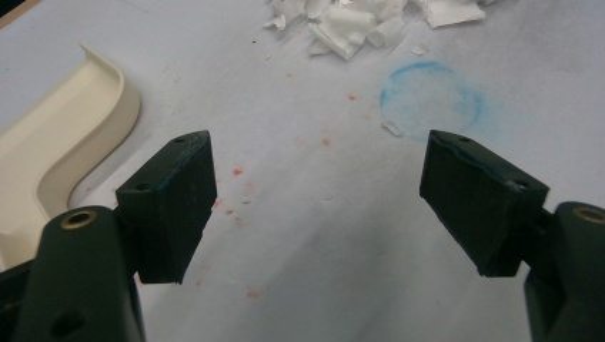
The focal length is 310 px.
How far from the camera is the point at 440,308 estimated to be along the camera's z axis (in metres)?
0.107

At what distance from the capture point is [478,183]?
0.260 ft

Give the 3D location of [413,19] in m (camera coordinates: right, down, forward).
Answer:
(0.064, -0.088, 0.177)

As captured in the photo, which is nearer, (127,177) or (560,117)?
(560,117)

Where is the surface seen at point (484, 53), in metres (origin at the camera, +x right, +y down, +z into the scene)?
(0.092, -0.060, 0.155)

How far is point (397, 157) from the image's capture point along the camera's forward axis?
0.453 ft

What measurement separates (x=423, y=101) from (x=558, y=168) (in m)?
0.061

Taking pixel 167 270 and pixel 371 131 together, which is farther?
pixel 371 131

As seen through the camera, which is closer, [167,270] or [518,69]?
[167,270]

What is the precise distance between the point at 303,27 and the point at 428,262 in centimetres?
15.8

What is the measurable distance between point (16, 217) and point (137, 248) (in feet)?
0.506

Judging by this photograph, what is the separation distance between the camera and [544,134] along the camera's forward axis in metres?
0.128

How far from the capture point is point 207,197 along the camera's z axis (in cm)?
10.4

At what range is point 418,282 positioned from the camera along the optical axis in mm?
112

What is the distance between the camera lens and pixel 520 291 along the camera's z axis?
0.340 ft

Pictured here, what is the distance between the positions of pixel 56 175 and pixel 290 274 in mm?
135

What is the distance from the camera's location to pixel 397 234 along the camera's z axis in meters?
0.122

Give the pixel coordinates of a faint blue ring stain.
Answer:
(430, 100)
